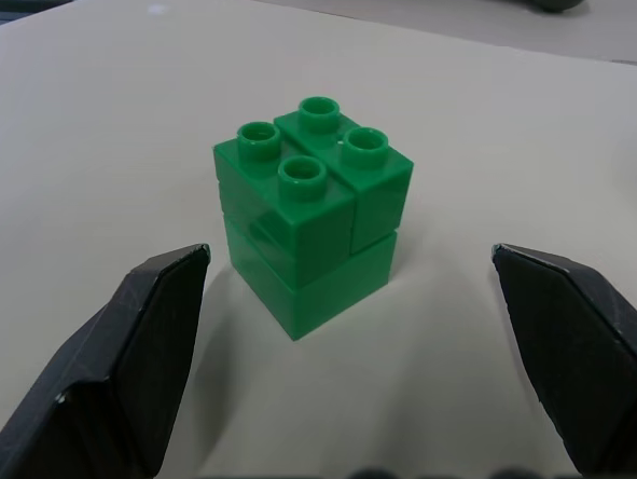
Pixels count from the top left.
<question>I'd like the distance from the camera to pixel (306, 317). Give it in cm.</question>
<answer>Its depth is about 10cm.</answer>
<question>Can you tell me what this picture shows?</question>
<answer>A small stack of green toy building bricks sits on a pale surface, with a black gripper finger on either side in the foreground.</answer>
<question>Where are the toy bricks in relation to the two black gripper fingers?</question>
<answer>Between them, a bit further ahead</answer>
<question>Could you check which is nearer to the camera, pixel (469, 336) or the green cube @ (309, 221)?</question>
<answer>The green cube @ (309, 221), it seems.</answer>
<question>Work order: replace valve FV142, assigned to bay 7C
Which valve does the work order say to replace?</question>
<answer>FV142</answer>
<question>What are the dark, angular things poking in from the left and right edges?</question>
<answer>Gripper fingers</answer>
